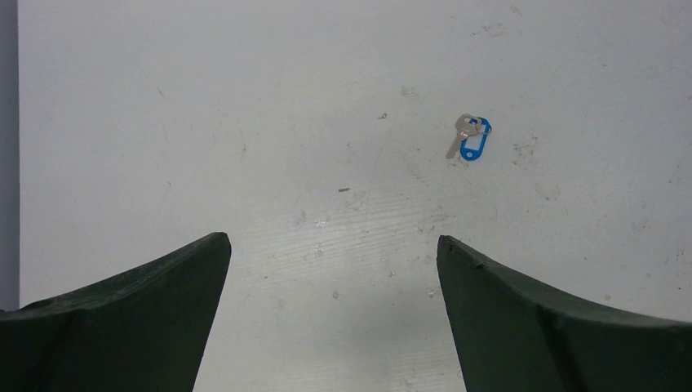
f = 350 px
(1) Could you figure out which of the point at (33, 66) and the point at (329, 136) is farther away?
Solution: The point at (33, 66) is more distant.
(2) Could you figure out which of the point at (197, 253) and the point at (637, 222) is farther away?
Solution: The point at (637, 222) is more distant.
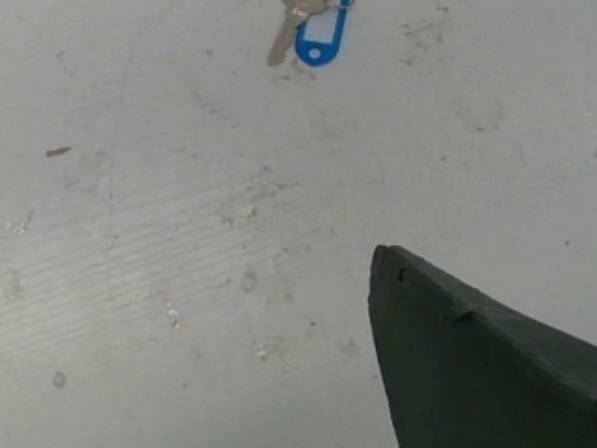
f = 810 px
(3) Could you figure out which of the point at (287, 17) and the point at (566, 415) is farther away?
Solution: The point at (287, 17) is more distant.
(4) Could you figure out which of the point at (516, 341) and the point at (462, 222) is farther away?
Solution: The point at (462, 222) is more distant.
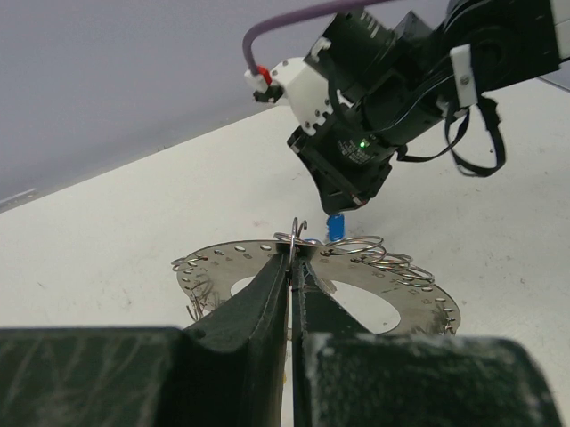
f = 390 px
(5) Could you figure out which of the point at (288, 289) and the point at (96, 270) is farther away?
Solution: The point at (96, 270) is more distant.
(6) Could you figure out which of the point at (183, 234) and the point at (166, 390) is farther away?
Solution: The point at (183, 234) is more distant.
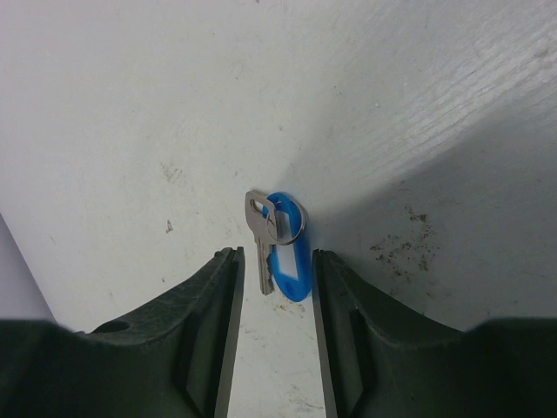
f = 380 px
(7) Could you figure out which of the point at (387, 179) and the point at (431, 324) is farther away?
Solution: The point at (387, 179) is more distant.
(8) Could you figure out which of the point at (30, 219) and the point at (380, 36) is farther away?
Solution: The point at (30, 219) is more distant.
